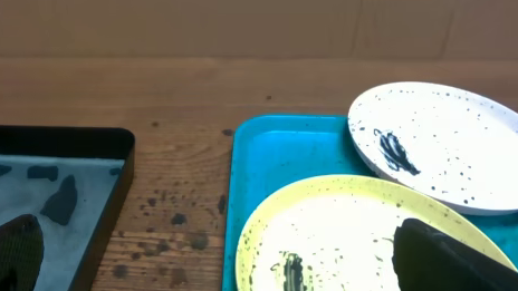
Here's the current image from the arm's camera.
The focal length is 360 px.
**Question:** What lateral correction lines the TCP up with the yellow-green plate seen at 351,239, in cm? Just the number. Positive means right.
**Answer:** 10.4

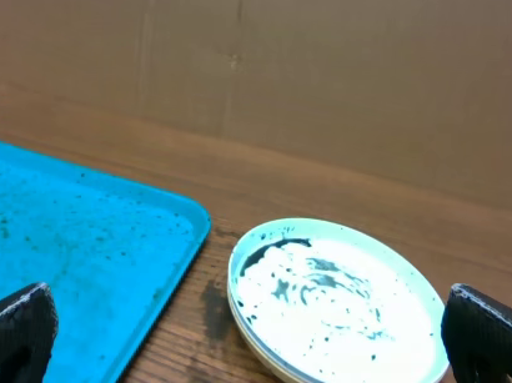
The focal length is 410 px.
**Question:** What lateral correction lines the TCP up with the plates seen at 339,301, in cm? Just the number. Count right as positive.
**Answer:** 7.6

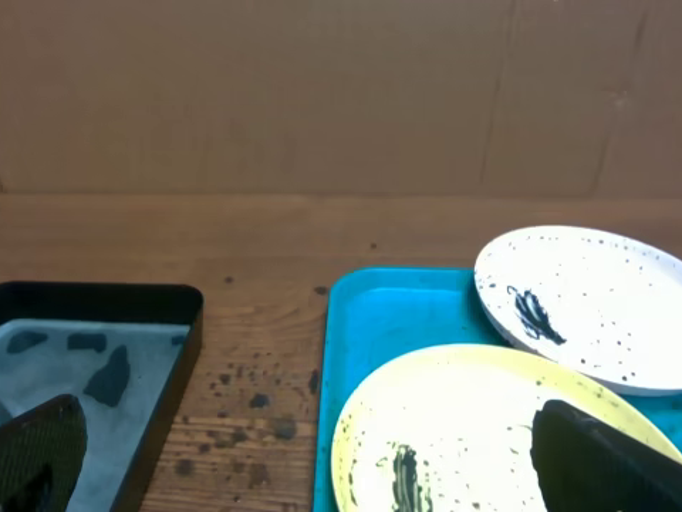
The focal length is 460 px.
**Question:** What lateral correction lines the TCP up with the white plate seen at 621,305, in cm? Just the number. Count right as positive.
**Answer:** 25.1

